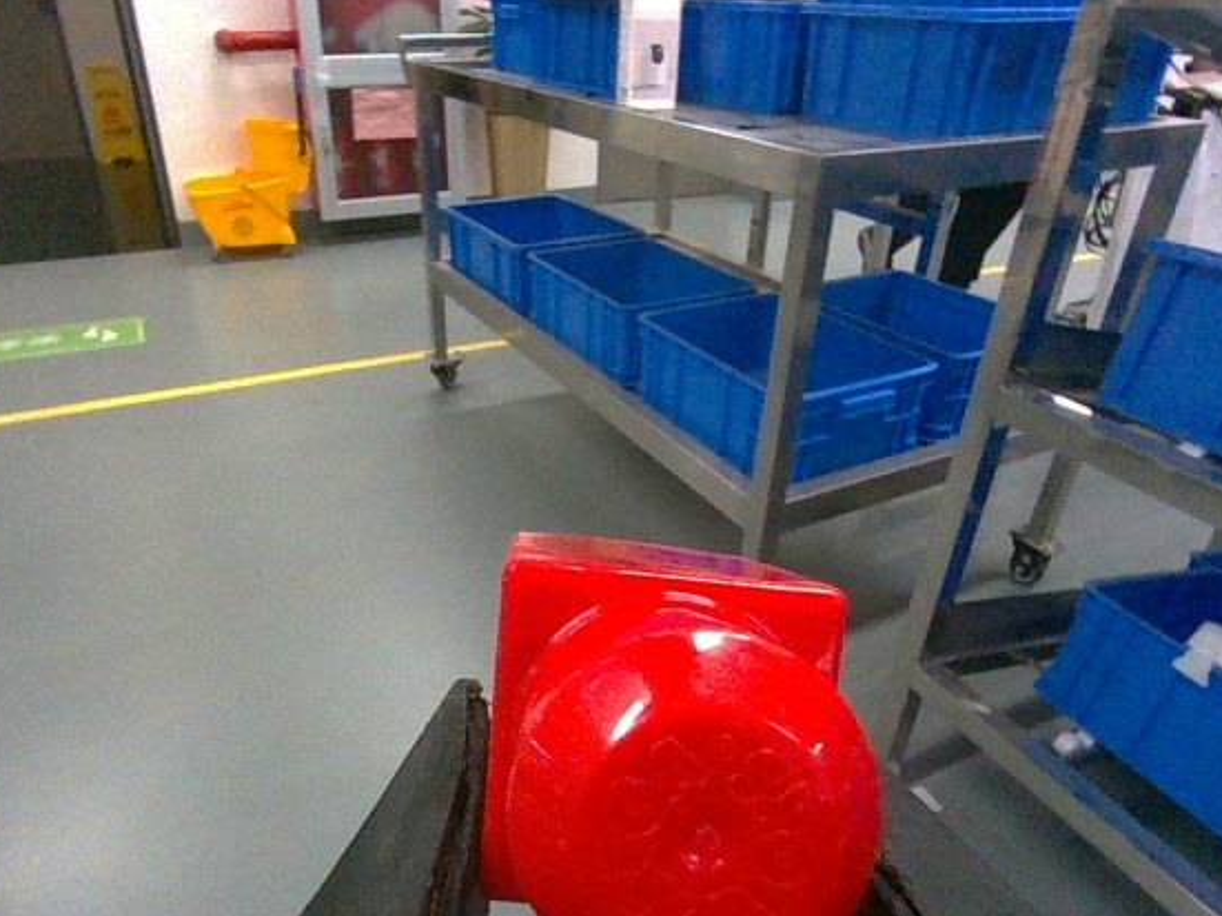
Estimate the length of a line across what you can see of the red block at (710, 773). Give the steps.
Physical span ≈ 3.2 cm
Opposite edges: (490, 756), (879, 787)
Span in the image = √((879 − 490)² + (787 − 756)²) = 390 px
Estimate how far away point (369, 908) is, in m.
0.07
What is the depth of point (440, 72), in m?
2.14
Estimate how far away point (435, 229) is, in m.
2.46
